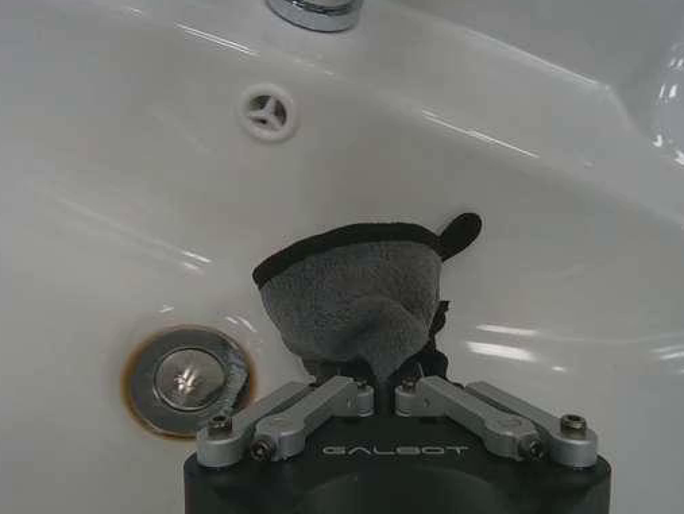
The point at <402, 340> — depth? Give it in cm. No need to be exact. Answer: 18 cm
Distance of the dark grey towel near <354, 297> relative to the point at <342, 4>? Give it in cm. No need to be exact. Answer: 14 cm
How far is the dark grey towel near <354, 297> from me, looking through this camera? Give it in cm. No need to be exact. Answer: 19 cm
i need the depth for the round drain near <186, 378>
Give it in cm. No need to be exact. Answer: 26 cm
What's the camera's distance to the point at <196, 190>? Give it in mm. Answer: 266 mm
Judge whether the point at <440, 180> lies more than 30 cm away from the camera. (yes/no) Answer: no
